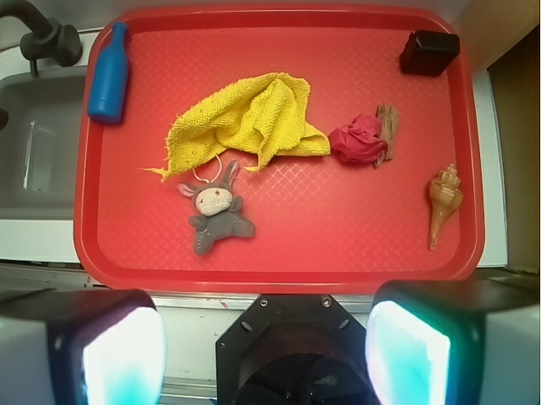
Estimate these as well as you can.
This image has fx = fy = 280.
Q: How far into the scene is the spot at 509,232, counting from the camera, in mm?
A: Roughly 278mm from the viewpoint.
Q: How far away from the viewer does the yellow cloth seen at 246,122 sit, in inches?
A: 11.0in, roughly.
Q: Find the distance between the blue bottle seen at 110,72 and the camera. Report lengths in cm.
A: It's roughly 28.2cm from the lens.
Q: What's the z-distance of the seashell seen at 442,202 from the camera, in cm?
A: Roughly 26.5cm.
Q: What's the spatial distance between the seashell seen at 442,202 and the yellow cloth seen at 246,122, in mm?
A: I get 209mm.
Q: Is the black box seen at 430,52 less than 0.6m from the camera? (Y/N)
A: Y
